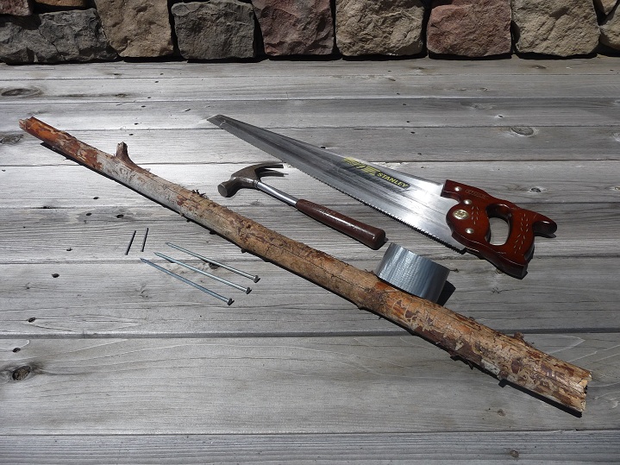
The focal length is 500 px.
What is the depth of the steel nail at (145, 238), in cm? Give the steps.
Edges: (147, 227), (141, 252)
Physical span ≈ 4.1 cm
Apparent span = √((147 − 141)² + (252 − 227)²) = 26 px
Distance from the camera = focal length × physical span ÷ apparent span = 500 × 4.1 ÷ 26 = 78.8 cm
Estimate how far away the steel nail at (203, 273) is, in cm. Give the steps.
Edges: (156, 255), (250, 292)
Physical span ≈ 15.2 cm
Apparent span = √((250 − 156)² + (292 − 255)²) = 101 px
Distance from the camera = focal length × physical span ÷ apparent span = 500 × 15.2 ÷ 101 = 75.2 cm
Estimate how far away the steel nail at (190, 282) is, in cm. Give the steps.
Edges: (142, 258), (232, 303)
Physical span ≈ 15.0 cm
Apparent span = √((232 − 142)² + (303 − 258)²) = 101 px
Distance from the camera = focal length × physical span ÷ apparent span = 500 × 15.0 ÷ 101 = 74.3 cm
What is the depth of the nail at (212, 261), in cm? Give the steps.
Edges: (167, 242), (259, 280)
Physical span ≈ 15.4 cm
Apparent span = √((259 − 167)² + (280 − 242)²) = 100 px
Distance from the camera = focal length × physical span ÷ apparent span = 500 × 15.4 ÷ 100 = 77.0 cm
